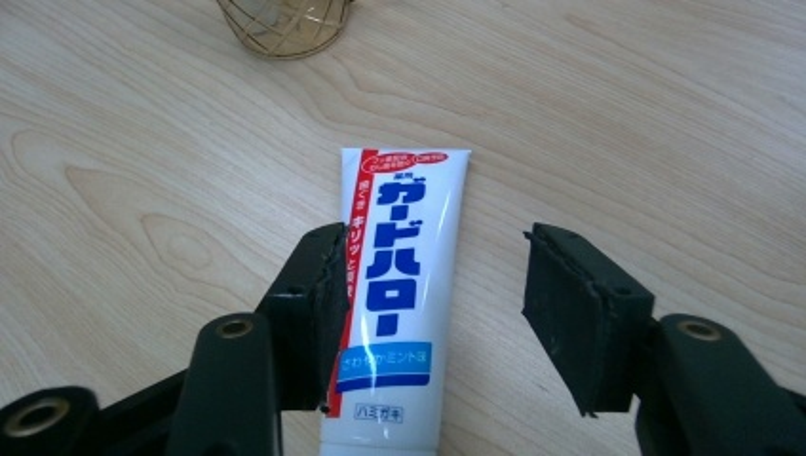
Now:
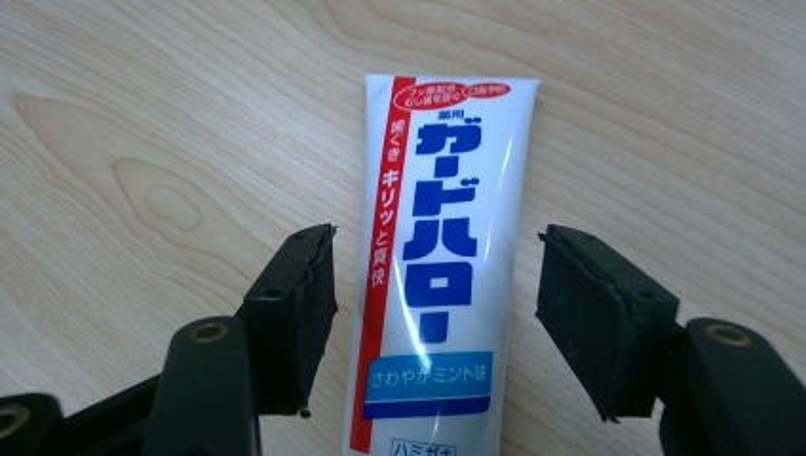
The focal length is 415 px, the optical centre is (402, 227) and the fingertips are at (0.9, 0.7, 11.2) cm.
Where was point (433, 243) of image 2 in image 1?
[388, 266]
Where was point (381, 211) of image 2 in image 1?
[350, 245]
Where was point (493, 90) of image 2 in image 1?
[435, 157]
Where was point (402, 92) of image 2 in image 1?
[367, 160]
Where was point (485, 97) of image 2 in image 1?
[429, 163]
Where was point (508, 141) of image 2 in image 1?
[447, 194]
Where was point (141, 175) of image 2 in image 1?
[164, 226]
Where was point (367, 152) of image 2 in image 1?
[341, 204]
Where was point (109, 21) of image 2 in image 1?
[144, 111]
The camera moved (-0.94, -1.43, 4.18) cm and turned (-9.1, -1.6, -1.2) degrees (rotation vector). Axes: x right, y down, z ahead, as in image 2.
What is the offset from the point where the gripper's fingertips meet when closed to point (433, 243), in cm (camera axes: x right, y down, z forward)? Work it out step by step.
Match in image 1: (388, 266)
Lens distortion: small
Corrected for the turn = (388, 266) rotated by (9.1, 1.6, 1.2) degrees = (400, 200)
Shift in y = 200 - 243 = -43 px
Pixels from centre = 200 - 227 = -27 px
Depth = (focal length × move down - pixels from centre × move ahead) / shift = (415 × (-1.43) - (-27) × 4.18) / (-43) = (-593.45 - (-112.86)) / (-43) = -480.59 / (-43) = 11.2 cm
Right of the camera = (x - centre x) × depth / focal length = (433 - 402) × 11.2 / 415 = 0.8 cm
Down from the camera = (y - centre y) × depth / focal length = (243 - 227) × 11.2 / 415 = 0.4 cm
From the fingertips = (right, down, depth) - fingertips = (0.8, 0.4, 11.2) - (0.9, 0.7, 11.2) = (-0.1, -0.3, 0.0) cm
Between the fingers? yes
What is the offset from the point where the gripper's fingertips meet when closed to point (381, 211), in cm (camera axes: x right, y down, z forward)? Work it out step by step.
Match in image 1: (350, 245)
Lens distortion: small
Corrected for the turn = (350, 245) rotated by (9.1, 1.6, 1.2) degrees = (362, 178)
Shift in y = 178 - 211 = -33 px
Pixels from centre = 178 - 227 = -49 px
Depth = (focal length × move down - pixels from centre × move ahead) / shift = (415 × (-1.43) - (-49) × 4.18) / (-33) = (-593.45 - (-204.82)) / (-33) = -388.63 / (-33) = 11.8 cm
Right of the camera = (x - centre x) × depth / focal length = (381 - 402) × 11.8 / 415 = -0.6 cm
Down from the camera = (y - centre y) × depth / focal length = (211 - 227) × 11.8 / 415 = -0.5 cm
From the fingertips = (right, down, depth) - fingertips = (-0.6, -0.5, 11.8) - (0.9, 0.7, 11.2) = (-1.5, -1.2, 0.6) cm
Between the fingers? maybe
